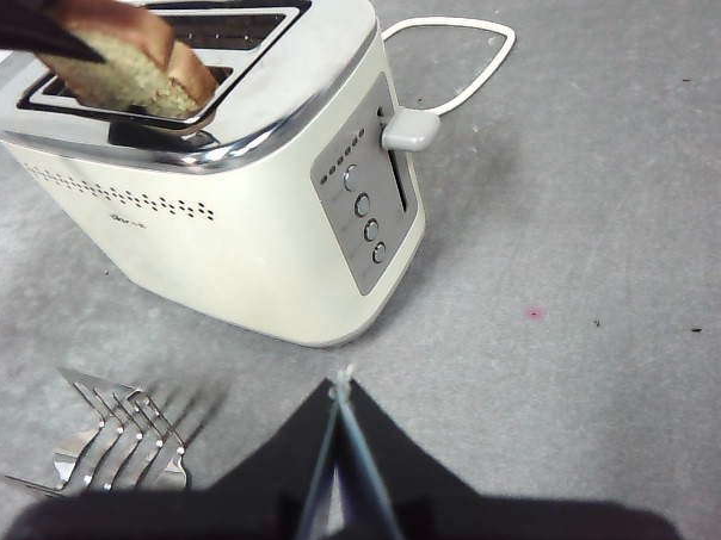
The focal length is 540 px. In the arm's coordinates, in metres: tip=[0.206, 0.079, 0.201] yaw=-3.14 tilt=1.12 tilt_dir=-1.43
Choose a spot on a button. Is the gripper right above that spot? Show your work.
Button: at (364, 203)
Going straight down, the gripper lands: below the picture
Gap right in the picture ≈ -0.013 m
Gap up in the picture ≈ 0.167 m
Picture right, in the arm's axes = (cos(yaw), sin(yaw)) = (cos(-3.14), sin(-3.14)) = (-1.000, -0.002)
Picture up, in the arm's axes = (-sin(yaw), cos(yaw)) = (0.002, -1.000)
Move = gap right · picture right + gap up · picture up = -0.013 · (-1.000, -0.002) + 0.167 · (0.002, -1.000) = (0.013, -0.167) m
Target = tip + move = (0.206, 0.079) + (0.013, -0.167) = (0.219, -0.088) m
Length of the move = √(0.013² + (-0.167)²) = 0.168 m
Lined up (within 0.02 m)? 0.168 ≥ 0.02, so no
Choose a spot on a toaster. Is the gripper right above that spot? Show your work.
Toaster: at (265, 211)
Going straight down, the gripper lands: below the picture
Gap right in the picture ≈ -0.054 m
Gap up in the picture ≈ 0.130 m
Picture right, in the arm's axes = (cos(yaw), sin(yaw)) = (cos(-3.14), sin(-3.14)) = (-1.000, -0.002)
Picture up, in the arm's axes = (-sin(yaw), cos(yaw)) = (0.002, -1.000)
Move = gap right · picture right + gap up · picture up = -0.054 · (-1.000, -0.002) + 0.130 · (0.002, -1.000) = (0.054, -0.130) m
Target = tip + move = (0.206, 0.079) + (0.054, -0.130) = (0.260, -0.051) m
Length of the move = √(0.054² + (-0.130)²) = 0.141 m
Lined up (within 0.02 m)? 0.141 ≥ 0.02, so no
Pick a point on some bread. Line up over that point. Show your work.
Bread: at (152, 72)
Going straight down, the gripper lands: below the picture
Gap right in the picture ≈ -0.089 m
Gap up in the picture ≈ 0.167 m
Picture right, in the arm's axes = (cos(yaw), sin(yaw)) = (cos(-3.14), sin(-3.14)) = (-1.000, -0.002)
Picture up, in the arm's axes = (-sin(yaw), cos(yaw)) = (0.002, -1.000)
Move = gap right · picture right + gap up · picture up = -0.089 · (-1.000, -0.002) + 0.167 · (0.002, -1.000) = (0.089, -0.167) m
Target = tip + move = (0.206, 0.079) + (0.089, -0.167) = (0.295, -0.088) m
Length of the move = √(0.089² + (-0.167)²) = 0.189 m
Lined up before the move (within 0.02 m)? 0.189 ≥ 0.02, so no
